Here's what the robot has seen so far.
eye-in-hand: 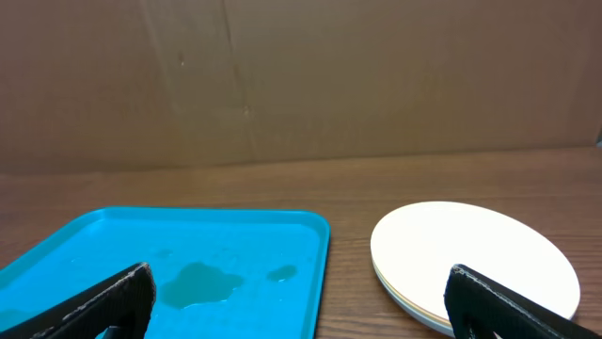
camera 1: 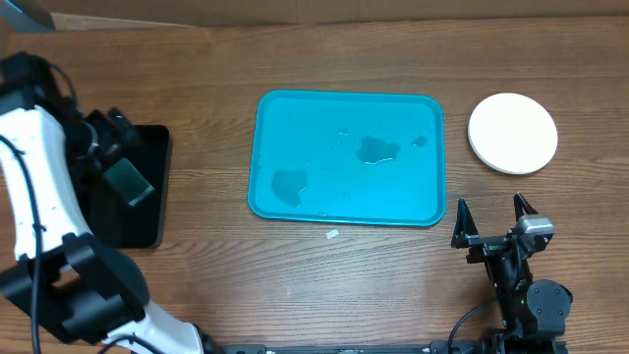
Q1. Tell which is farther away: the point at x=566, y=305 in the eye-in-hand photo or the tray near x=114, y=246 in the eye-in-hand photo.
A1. tray near x=114, y=246 in the eye-in-hand photo

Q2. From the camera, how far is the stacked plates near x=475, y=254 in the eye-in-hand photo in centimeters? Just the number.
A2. 33.2

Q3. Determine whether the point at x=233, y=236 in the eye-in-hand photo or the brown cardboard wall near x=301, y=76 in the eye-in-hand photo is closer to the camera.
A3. point at x=233, y=236 in the eye-in-hand photo

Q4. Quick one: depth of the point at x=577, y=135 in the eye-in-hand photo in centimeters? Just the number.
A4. 53.3

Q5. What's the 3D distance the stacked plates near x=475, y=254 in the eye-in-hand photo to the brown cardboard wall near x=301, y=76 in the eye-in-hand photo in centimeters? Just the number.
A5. 39.6

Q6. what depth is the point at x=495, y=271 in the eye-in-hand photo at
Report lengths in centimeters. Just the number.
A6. 30.9

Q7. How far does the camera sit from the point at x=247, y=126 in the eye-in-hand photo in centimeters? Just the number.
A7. 62.0

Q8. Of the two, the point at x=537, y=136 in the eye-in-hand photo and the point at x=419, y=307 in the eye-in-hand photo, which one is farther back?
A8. point at x=537, y=136 in the eye-in-hand photo

